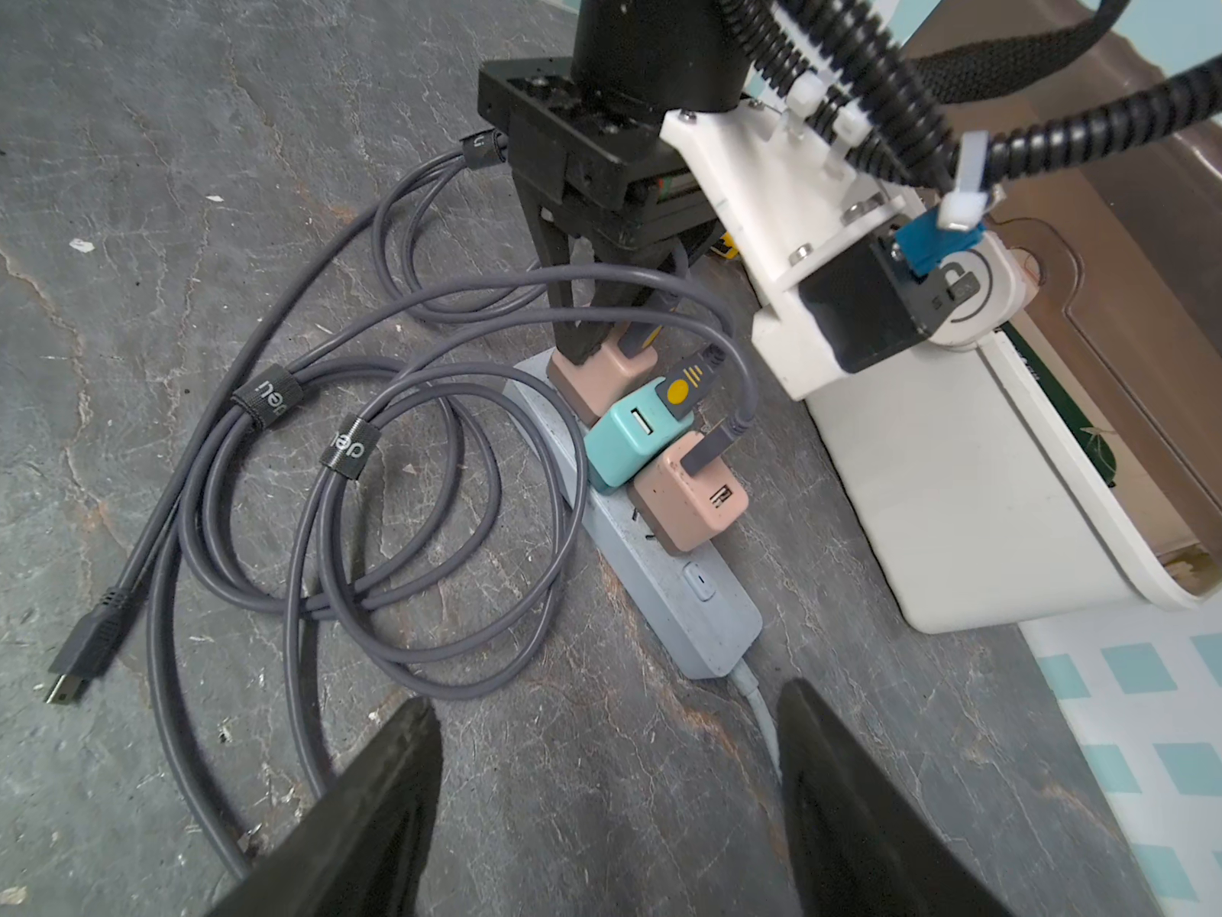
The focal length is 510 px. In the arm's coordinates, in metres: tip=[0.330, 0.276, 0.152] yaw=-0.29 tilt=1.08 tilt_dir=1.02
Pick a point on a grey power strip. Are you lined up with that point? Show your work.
Grey power strip: pixel (657, 578)
Going straight down, the gripper lands at: (447, 763)
Offset right in the image ≈ 0.082 m
Offset up in the image ≈ 0.072 m
Image right, in the arm's axes = (cos(yaw), sin(yaw)) = (cos(-0.29), sin(-0.29)) = (0.958, -0.286)
Image up, in the arm's axes = (-sin(yaw), cos(yaw)) = (0.286, 0.958)
Move = offset right · image right + offset up · image up = 0.082 · (0.958, -0.286) + 0.072 · (0.286, 0.958) = (0.099, 0.046) m
Target = tip + move = (0.330, 0.276) + (0.099, 0.046) = (0.429, 0.322) m
Length of the move = √(0.099² + 0.046²) = 0.109 m
Lined up (within 0.02 m)? 0.109 ≥ 0.02, so no
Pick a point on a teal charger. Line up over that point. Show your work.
Teal charger: pixel (627, 441)
Going straight down, the gripper lands at: (447, 763)
Offset right in the image ≈ 0.043 m
Offset up in the image ≈ 0.110 m
Image right, in the arm's axes = (cos(yaw), sin(yaw)) = (cos(-0.29), sin(-0.29)) = (0.958, -0.286)
Image up, in the arm's axes = (-sin(yaw), cos(yaw)) = (0.286, 0.958)
Move = offset right · image right + offset up · image up = 0.043 · (0.958, -0.286) + 0.110 · (0.286, 0.958) = (0.073, 0.093) m
Target = tip + move = (0.330, 0.276) + (0.073, 0.093) = (0.403, 0.369) m
Length of the move = √(0.073² + 0.093²) = 0.118 m
Lined up to begin with (within 0.02 m)? 0.118 ≥ 0.02, so no
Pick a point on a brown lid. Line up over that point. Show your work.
Brown lid: pixel (1191, 322)
Going straight down, the gripper lands at: (447, 763)
Offset right in the image ≈ 0.244 m
Offset up in the image ≈ 0.149 m
Image right, in the arm's axes = (cos(yaw), sin(yaw)) = (cos(-0.29), sin(-0.29)) = (0.958, -0.286)
Image up, in the arm's axes = (-sin(yaw), cos(yaw)) = (0.286, 0.958)
Move = offset right · image right + offset up · image up = 0.244 · (0.958, -0.286) + 0.149 · (0.286, 0.958) = (0.276, 0.073) m
Target = tip + move = (0.330, 0.276) + (0.276, 0.073) = (0.606, 0.349) m
Length of the move = √(0.276² + 0.073²) = 0.285 m
Lined up to begin with (within 0.02 m)? 0.285 ≥ 0.02, so no
